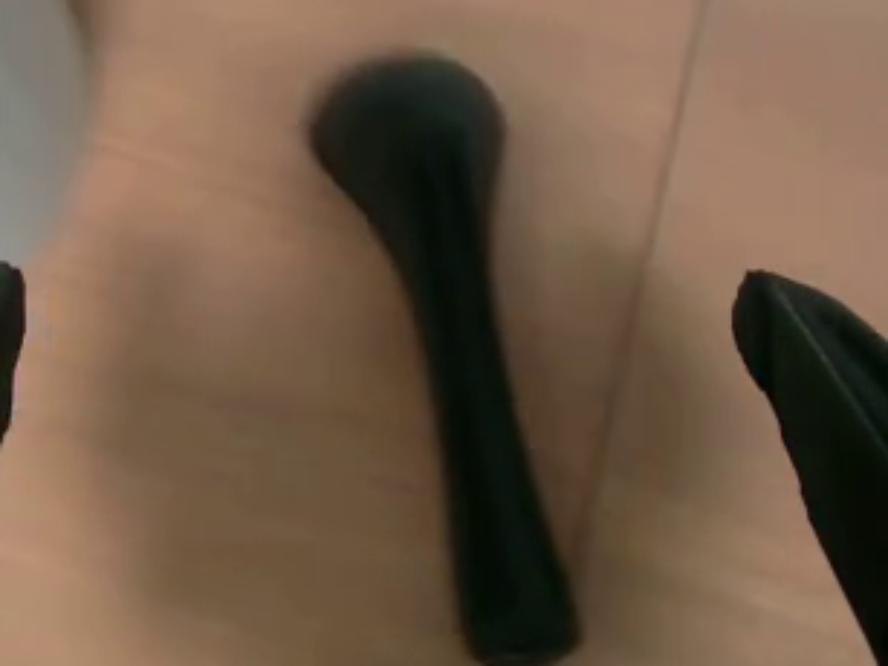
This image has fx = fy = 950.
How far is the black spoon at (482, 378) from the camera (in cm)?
20.3
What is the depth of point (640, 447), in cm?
19.2
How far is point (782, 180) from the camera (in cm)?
22.6
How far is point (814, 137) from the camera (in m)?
0.233
